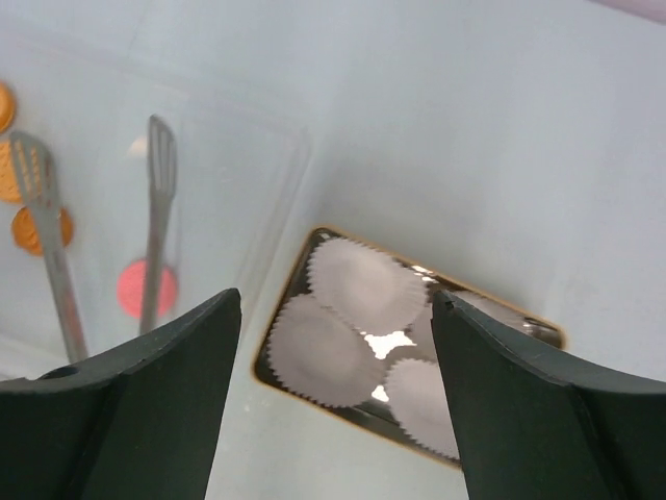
Which object has the greater depth, the spot at pixel (509,214) or the spot at pixel (478,479)?
[1] the spot at pixel (509,214)
[2] the spot at pixel (478,479)
Answer: 1
Which object has the greater depth, the spot at pixel (482,165) or the spot at pixel (491,384)?
[1] the spot at pixel (491,384)
[2] the spot at pixel (482,165)
Answer: 2
Report the depth value at the spot at pixel (254,416).
[1] 31.1 cm
[2] 17.6 cm
Answer: 1
Has the spot at pixel (563,22) got more than 20 cm of space between it and the camera?
[1] Yes
[2] No
Answer: 1
depth from camera for the spot at pixel (199,255)
[1] 31.7 cm
[2] 8.3 cm
[3] 16.2 cm
[4] 4.3 cm
Answer: 1
